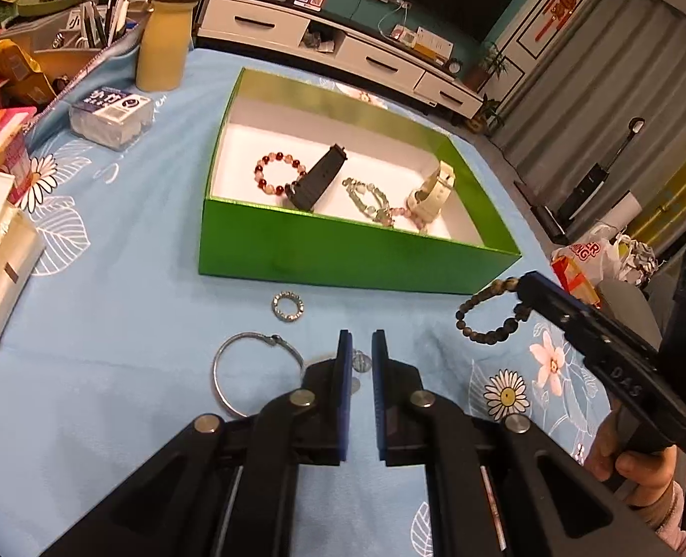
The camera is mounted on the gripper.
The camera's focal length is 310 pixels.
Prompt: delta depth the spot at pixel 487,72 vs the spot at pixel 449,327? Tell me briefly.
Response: Close to 157.5 cm.

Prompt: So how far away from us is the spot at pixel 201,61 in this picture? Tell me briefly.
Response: I'd estimate 35.6 cm.

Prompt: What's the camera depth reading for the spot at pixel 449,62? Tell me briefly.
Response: 176.1 cm from the camera.

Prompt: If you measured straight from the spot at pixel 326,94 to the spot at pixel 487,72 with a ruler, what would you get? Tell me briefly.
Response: About 241.9 cm, straight-line.

